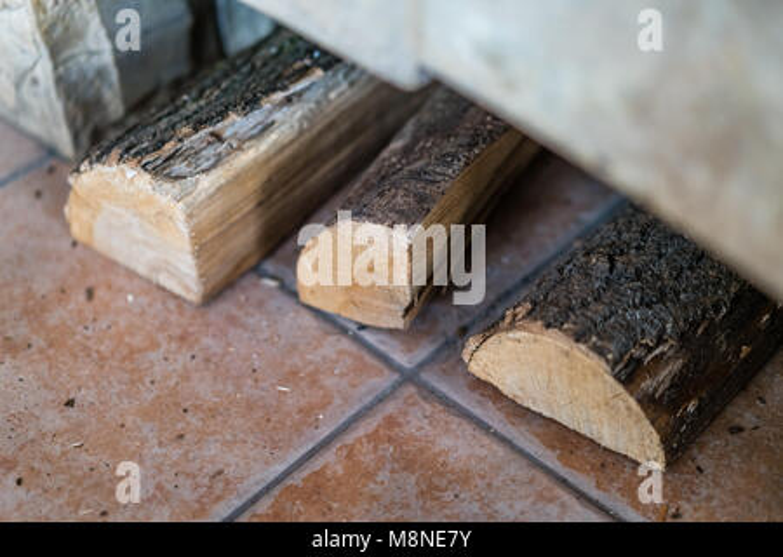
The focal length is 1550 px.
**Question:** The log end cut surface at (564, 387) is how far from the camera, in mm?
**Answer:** The log end cut surface at (564, 387) sits about 860 mm away.

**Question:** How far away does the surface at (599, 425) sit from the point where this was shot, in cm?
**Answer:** Estimated at 86.3 cm.

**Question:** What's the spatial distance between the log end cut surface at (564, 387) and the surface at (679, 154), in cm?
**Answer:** I get 19.3 cm.

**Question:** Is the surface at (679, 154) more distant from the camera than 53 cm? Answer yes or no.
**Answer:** Yes

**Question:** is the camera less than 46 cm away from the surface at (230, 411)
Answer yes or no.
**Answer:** No

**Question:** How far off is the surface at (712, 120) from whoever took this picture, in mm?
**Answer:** It's about 699 mm away.

